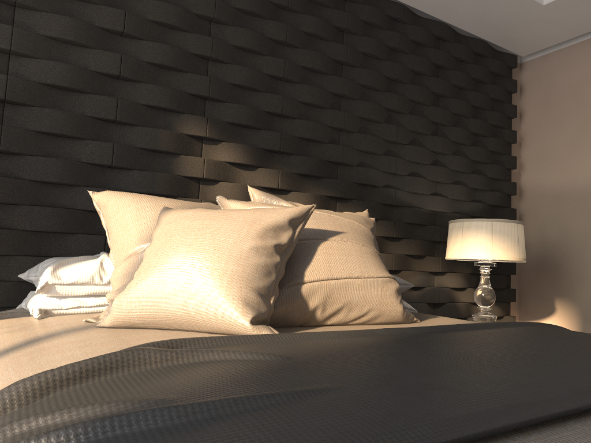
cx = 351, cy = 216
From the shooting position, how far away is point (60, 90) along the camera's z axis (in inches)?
83.0

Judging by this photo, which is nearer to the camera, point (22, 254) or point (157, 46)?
point (22, 254)

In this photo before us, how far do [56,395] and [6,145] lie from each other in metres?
1.60

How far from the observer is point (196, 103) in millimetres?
2447

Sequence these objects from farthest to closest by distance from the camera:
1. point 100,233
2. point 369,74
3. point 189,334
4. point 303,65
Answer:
point 369,74
point 303,65
point 100,233
point 189,334

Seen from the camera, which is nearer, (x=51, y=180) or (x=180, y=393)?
(x=180, y=393)

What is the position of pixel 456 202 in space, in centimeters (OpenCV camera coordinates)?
(72, -10, 349)

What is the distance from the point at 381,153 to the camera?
122 inches

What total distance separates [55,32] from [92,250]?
91cm

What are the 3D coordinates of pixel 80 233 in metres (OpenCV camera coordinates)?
(-1.13, 0.07, 2.11)

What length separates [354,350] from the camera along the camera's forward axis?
103 centimetres

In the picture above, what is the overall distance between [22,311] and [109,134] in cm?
80

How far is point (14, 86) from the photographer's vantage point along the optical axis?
1.98 metres

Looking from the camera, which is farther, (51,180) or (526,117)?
(526,117)

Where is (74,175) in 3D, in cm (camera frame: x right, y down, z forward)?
(-114, -17, 209)

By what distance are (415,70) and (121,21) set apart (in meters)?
1.78

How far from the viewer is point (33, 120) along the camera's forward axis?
6.66ft

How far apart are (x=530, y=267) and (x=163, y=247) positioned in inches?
122

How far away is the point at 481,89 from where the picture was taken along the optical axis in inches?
146

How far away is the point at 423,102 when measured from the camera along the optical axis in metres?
3.32

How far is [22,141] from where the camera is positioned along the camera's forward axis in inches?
78.6

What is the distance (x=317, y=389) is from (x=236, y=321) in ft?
1.88

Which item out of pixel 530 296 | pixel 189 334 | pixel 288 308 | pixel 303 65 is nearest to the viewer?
pixel 189 334
